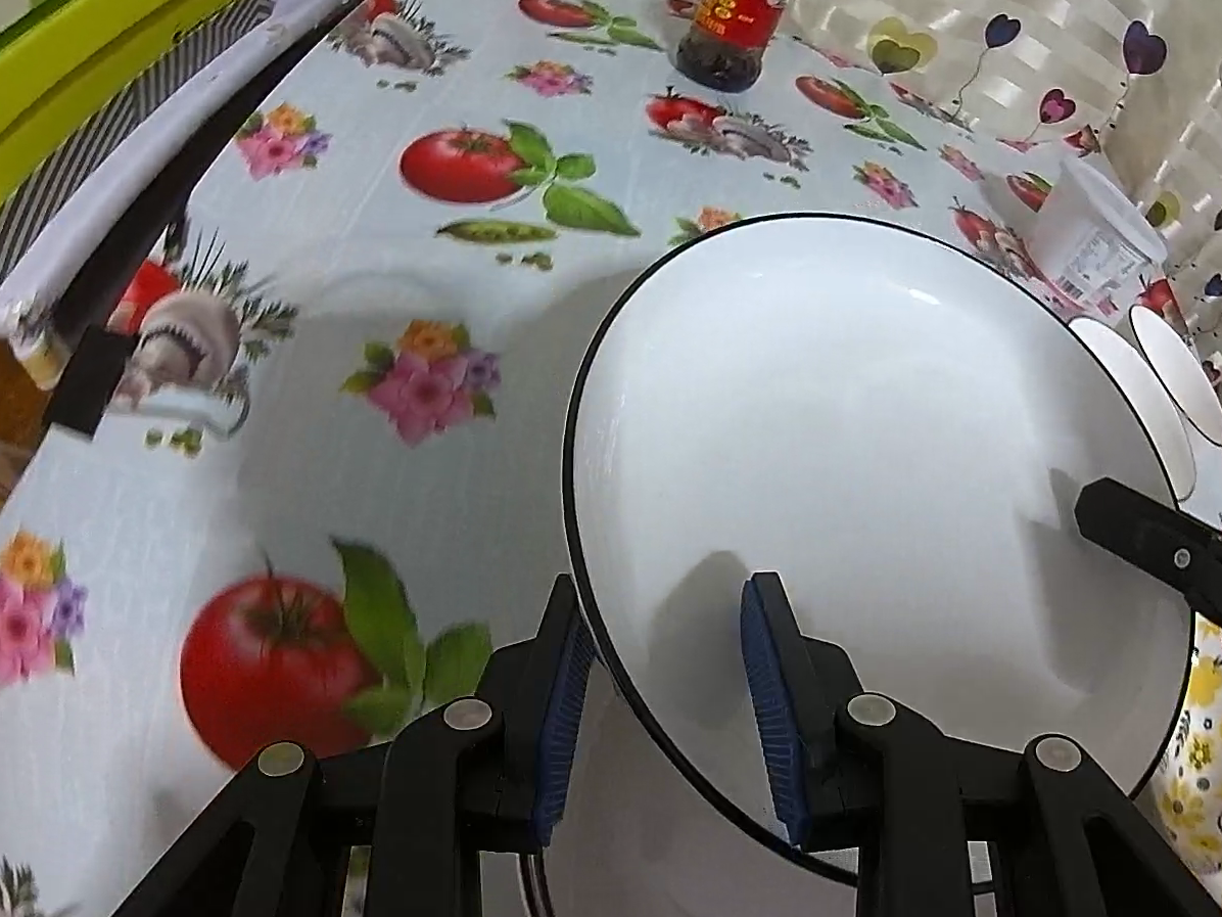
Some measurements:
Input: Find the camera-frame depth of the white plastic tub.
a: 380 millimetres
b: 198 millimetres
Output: a
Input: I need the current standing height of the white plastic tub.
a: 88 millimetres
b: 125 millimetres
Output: a
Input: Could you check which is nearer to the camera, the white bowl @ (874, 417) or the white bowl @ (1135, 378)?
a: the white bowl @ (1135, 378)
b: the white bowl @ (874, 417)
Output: b
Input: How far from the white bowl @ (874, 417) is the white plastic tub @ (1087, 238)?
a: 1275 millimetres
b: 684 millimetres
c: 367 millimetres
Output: c
